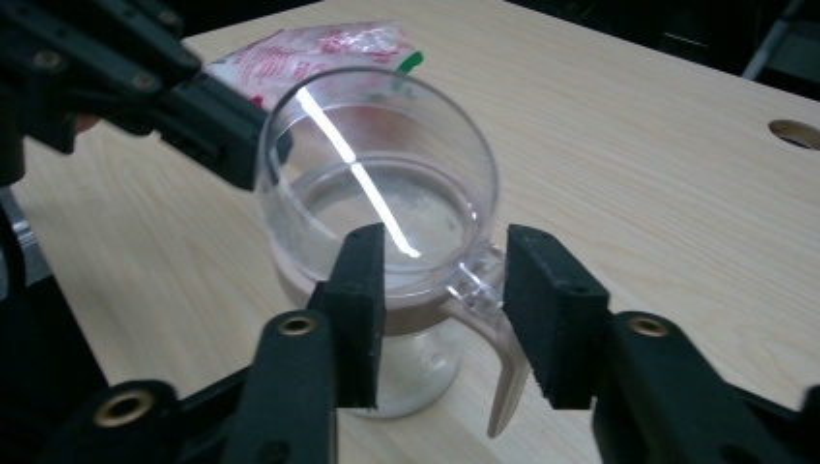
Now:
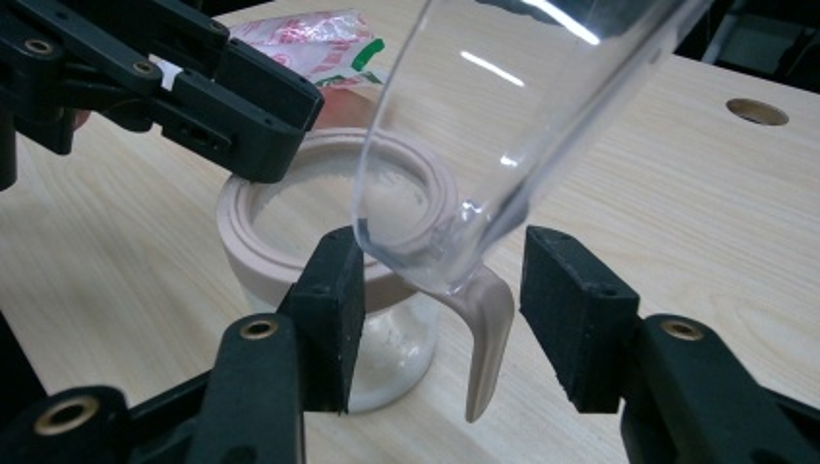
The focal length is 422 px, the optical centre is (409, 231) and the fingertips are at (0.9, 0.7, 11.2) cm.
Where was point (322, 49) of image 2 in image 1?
[362, 60]
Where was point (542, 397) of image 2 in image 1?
[562, 417]
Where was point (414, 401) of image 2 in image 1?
[438, 411]
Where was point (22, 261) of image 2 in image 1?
[83, 253]
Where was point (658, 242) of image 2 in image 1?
[686, 268]
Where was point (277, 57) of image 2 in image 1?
[320, 67]
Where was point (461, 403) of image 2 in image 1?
[483, 417]
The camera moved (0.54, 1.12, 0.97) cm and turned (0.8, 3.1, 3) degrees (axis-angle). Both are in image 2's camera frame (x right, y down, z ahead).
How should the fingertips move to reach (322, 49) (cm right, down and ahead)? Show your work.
Match in image 1: (362, 60)
Lens distortion: small
Without the rotation = (362, 60) rotated by (-0.8, -3.1, -3) degrees = (330, 69)
Disparity in y = 69 - 49 = 20 px
Pixels from centre = 69 - 231 = -162 px
Depth = (focal length * move down - pixels from centre * move ahead) / disparity = (422 * 1.12 - (-162) * 0.97) / 20 = (472.64 - (-157.14)) / 20 = 629.78 / 20 = 31.5 cm
Right of the camera ~ -6.6 cm
Down from the camera ~ -13.7 cm
Offset = (right, down, depth) - fingertips = (-6.6, -13.7, 31.5) - (0.9, 0.7, 11.2) = (-7.5, -14.4, 20.3) cm
Between the fingers? no
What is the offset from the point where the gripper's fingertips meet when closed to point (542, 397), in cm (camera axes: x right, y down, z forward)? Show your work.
Match in image 1: (562, 417)
Lens distortion: small
Without the rotation = (562, 417) rotated by (-0.8, -3.1, -3) degrees = (547, 413)
Disparity in y = 413 - 397 = 16 px
Pixels from centre = 413 - 231 = 182 px
Depth = (focal length * move down - pixels from centre * move ahead) / disparity = (422 * 1.12 - 182 * 0.97) / 16 = (472.64 - 176.54) / 16 = 296.1 / 16 = 18.5 cm
Right of the camera = (x - centre x) * depth / focal length = (542 - 409) * 18.5 / 422 = 5.8 cm
Down from the camera = (y - centre y) * depth / focal length = (397 - 231) * 18.5 / 422 = 7.3 cm
Offset = (right, down, depth) - fingertips = (5.8, 7.3, 18.5) - (0.9, 0.7, 11.2) = (4.9, 6.6, 7.3) cm
Between the fingers? no
